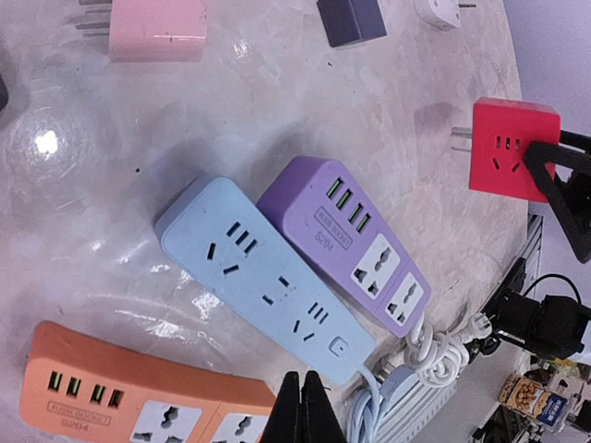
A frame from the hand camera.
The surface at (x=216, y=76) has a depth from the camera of 153mm.
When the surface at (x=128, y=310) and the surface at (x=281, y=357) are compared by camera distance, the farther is the surface at (x=281, y=357).
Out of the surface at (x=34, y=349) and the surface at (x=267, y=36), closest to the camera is the surface at (x=34, y=349).
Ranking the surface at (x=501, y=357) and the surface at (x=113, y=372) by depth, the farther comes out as the surface at (x=501, y=357).
